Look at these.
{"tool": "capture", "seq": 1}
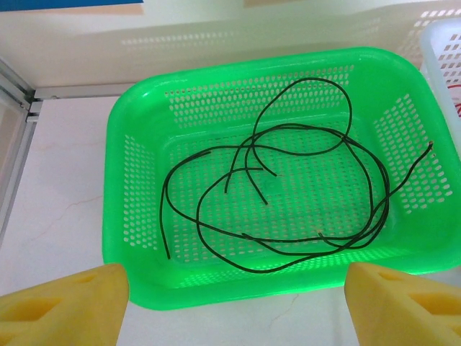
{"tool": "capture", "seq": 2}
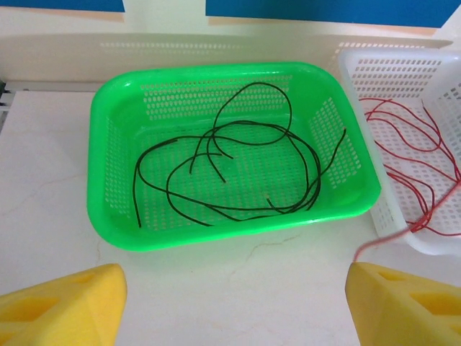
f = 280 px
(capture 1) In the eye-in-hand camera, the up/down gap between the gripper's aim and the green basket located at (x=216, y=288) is 5.3 inches down.
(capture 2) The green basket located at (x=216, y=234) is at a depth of 12.5 inches.
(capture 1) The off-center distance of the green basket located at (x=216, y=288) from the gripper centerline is 0.6 inches to the left.
